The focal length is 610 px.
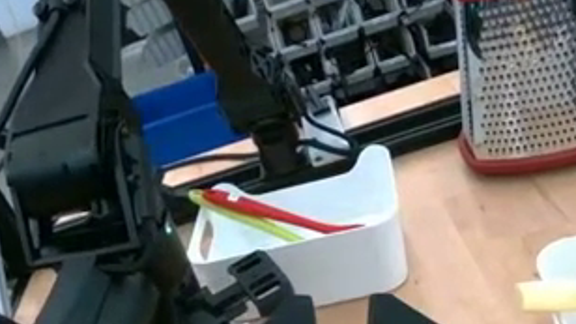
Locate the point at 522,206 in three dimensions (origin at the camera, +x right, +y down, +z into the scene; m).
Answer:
(0.226, 0.044, 0.587)

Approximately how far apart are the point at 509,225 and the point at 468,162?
0.105 meters

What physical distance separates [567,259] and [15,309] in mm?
615

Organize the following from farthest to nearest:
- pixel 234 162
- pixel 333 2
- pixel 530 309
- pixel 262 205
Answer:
pixel 333 2, pixel 234 162, pixel 262 205, pixel 530 309

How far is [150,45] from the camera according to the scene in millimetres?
2910

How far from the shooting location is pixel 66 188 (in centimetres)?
32.7

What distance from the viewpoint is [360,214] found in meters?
0.625

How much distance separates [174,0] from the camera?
0.556m

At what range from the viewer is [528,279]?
1.655 feet

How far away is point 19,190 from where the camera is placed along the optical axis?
0.332 metres

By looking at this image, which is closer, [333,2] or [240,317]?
[240,317]

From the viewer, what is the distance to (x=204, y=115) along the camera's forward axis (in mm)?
2445

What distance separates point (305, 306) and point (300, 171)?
0.649 metres

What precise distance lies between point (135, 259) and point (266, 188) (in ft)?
1.390

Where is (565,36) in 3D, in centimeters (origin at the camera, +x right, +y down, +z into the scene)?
(25.3, -11.3, 57.0)

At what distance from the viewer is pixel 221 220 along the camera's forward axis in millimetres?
629

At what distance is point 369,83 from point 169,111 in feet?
2.684

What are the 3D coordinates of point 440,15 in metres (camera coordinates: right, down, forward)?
(0.574, -0.544, 2.362)

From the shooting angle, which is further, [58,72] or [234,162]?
[234,162]

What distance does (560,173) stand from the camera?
61.5 cm

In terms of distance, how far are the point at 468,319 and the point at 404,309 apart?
0.423 m

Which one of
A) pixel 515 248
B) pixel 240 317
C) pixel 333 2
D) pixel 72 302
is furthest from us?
pixel 333 2

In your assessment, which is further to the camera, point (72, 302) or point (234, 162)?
point (234, 162)
